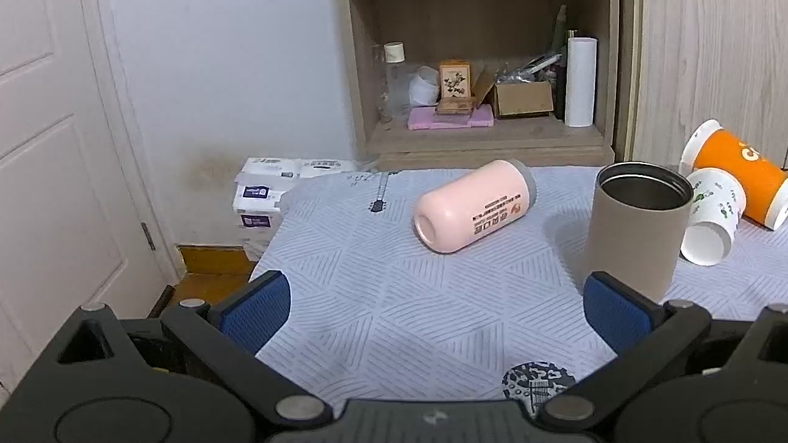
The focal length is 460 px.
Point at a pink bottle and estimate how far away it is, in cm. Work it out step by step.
Location: (495, 195)
Endpoints: (416, 233), (532, 178)
Apparent size = sqrt((532 - 416)^2 + (233 - 178)^2) = 128 px
Physical size ≈ 12.4 cm
Depth = focal length * physical size / apparent size = 460 * 12.4 / 128 = 44.6 cm
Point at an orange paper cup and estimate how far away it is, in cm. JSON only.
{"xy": [714, 147], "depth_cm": 44.3}
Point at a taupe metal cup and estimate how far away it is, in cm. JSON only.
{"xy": [639, 217], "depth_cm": 28.5}
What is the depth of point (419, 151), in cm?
86.1
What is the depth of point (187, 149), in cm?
128.8
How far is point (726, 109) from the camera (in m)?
0.729
